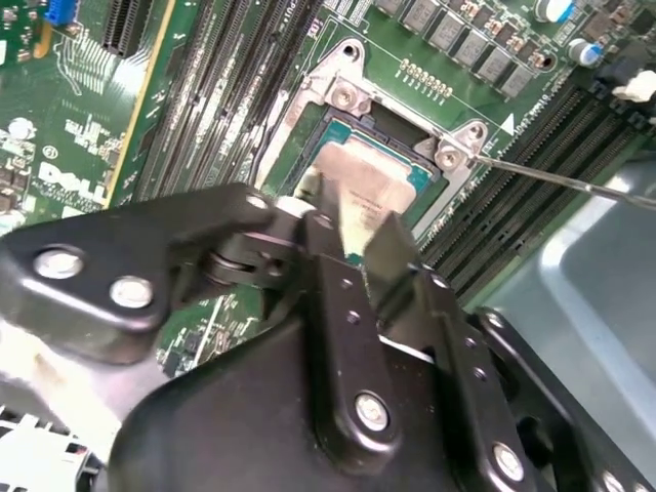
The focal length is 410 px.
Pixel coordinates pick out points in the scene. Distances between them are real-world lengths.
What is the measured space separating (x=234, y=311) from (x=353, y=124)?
111mm

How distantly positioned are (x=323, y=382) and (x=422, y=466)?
0.84 inches

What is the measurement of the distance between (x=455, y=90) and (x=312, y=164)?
0.191 feet

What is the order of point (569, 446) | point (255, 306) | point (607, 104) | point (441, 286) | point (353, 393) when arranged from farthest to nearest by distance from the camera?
1. point (255, 306)
2. point (607, 104)
3. point (441, 286)
4. point (569, 446)
5. point (353, 393)

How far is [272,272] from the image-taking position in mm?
106

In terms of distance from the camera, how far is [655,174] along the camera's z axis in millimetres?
155

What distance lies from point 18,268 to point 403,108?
124 millimetres

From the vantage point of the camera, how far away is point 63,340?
0.197 feet

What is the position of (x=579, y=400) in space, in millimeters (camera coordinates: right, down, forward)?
(90, 56, 143)

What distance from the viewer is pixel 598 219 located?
0.561 ft

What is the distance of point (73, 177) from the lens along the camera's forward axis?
0.162 m

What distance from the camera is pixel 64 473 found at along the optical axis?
220 mm

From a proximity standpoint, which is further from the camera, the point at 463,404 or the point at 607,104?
the point at 607,104

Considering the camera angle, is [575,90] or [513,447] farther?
[575,90]

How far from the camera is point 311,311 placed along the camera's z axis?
0.268 ft

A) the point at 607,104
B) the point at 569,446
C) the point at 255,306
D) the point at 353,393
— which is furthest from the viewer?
the point at 255,306

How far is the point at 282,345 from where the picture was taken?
2.91 inches

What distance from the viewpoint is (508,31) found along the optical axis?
0.439 ft

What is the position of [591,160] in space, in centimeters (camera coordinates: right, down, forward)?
(10.5, -3.3, 15.9)

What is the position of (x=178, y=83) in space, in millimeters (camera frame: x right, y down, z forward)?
(-51, -55, 140)

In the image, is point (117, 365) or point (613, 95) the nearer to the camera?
point (117, 365)

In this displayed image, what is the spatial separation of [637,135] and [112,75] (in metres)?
0.194

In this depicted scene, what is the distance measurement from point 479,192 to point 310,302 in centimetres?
11.2
